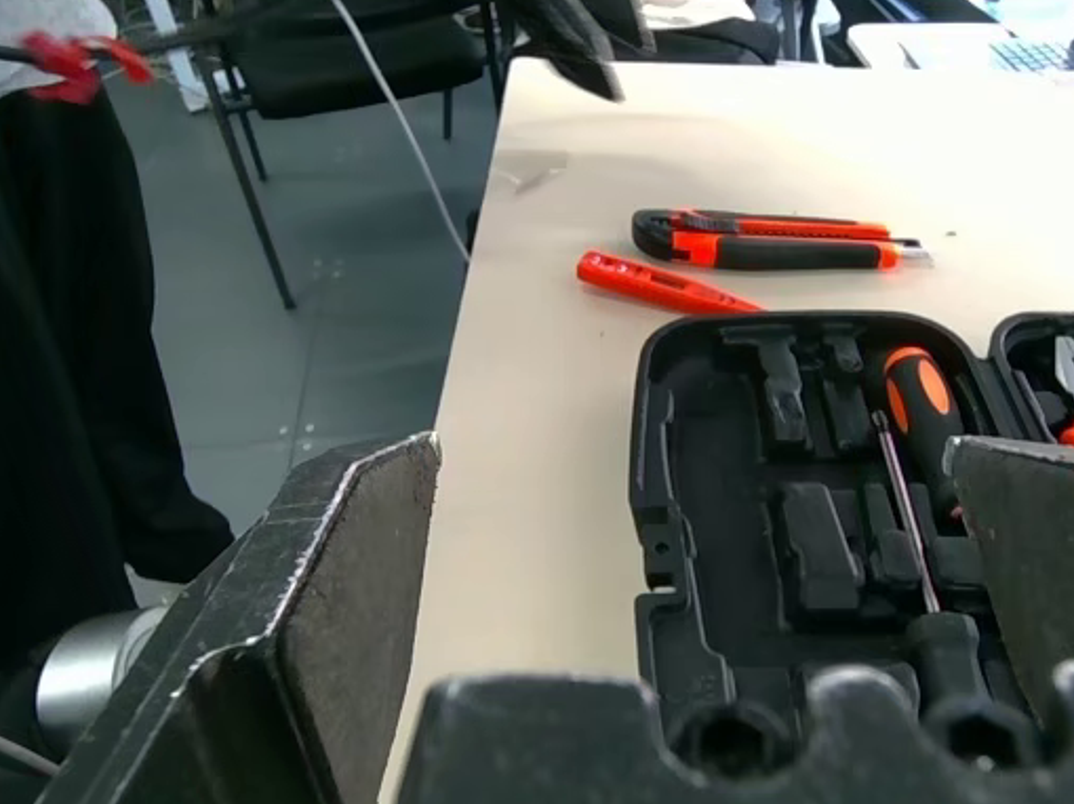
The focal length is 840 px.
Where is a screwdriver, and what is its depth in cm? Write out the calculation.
Pixel: (925, 409)
Endpoints: (906, 441), (961, 419)
Size in pixels = sqrt((961 - 906)^2 + (441 - 419)^2) = 59 px
True size: about 2.3 cm
Distance from the camera = focal length * true size / size in pixels = 840 * 2.3 / 59 = 32.7 cm
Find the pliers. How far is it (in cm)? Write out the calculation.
Pixel: (704, 238)
Endpoints: (633, 233), (925, 255)
Size in pixels = sqrt((925 - 633)^2 + (255 - 233)^2) = 293 px
True size: about 15.2 cm
Distance from the camera = focal length * true size / size in pixels = 840 * 15.2 / 293 = 43.6 cm
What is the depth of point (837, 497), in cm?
30.6
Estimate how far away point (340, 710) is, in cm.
6.6
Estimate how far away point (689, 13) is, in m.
1.154
